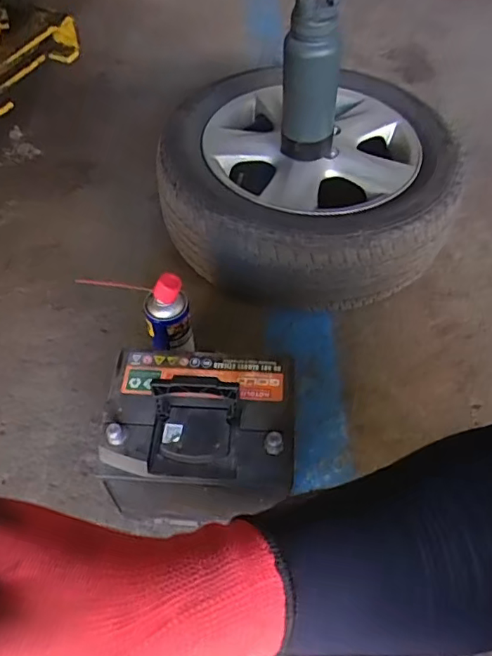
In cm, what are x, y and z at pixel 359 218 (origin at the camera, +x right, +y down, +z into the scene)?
(18.2, -17.6, 84.2)

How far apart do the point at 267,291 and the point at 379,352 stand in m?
0.220

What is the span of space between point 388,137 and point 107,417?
738mm

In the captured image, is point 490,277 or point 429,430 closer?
point 429,430

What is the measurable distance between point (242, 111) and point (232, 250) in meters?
0.327

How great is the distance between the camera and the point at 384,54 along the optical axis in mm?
1368

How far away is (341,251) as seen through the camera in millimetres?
809

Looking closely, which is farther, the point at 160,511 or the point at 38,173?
the point at 38,173

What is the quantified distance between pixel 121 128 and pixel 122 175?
0.148 m

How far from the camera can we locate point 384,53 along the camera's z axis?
1.370 meters

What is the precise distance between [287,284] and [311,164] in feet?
0.728

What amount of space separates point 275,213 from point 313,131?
26.9 cm

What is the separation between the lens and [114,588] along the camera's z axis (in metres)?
0.177

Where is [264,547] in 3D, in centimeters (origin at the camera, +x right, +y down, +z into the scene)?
(0.8, 9.0, 21.5)

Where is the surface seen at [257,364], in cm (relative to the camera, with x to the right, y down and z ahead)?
(1.5, 4.6, 65.9)

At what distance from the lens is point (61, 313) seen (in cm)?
95.4

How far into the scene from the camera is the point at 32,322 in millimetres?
954

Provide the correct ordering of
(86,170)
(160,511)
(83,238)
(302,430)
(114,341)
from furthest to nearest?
(86,170), (83,238), (114,341), (302,430), (160,511)

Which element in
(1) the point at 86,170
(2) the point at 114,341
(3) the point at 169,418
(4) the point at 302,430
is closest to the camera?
(3) the point at 169,418

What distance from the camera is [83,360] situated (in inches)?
35.33

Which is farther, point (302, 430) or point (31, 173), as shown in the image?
point (31, 173)

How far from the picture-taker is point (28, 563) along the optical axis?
0.170m

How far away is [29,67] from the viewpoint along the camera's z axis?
67.3 cm
